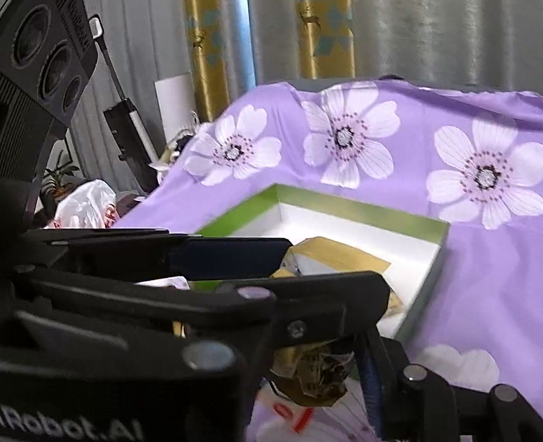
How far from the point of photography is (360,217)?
405 millimetres

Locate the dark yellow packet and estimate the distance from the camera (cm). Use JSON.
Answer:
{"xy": [311, 375], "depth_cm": 10.4}

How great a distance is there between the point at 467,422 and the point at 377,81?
626mm

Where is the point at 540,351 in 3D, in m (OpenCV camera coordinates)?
(0.272, 0.133, 0.204)

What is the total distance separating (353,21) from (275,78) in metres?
0.373

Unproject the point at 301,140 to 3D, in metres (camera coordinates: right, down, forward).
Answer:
(0.064, -0.182, 0.682)

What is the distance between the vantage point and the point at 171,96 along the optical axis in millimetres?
1177

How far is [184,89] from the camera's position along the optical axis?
1193 mm

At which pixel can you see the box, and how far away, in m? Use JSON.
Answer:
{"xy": [361, 209], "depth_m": 0.399}

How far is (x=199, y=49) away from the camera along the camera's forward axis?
1.184 metres

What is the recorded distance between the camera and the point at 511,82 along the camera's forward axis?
2.255ft

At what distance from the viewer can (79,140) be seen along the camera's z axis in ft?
6.710

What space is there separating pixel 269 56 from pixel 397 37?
1.592 ft

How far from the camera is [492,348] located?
23.1 cm

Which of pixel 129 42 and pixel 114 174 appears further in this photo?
pixel 114 174

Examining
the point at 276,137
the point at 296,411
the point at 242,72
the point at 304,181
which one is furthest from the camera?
the point at 242,72

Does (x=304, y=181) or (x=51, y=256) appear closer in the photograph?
(x=51, y=256)

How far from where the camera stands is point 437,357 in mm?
246

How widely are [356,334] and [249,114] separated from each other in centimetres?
72.9
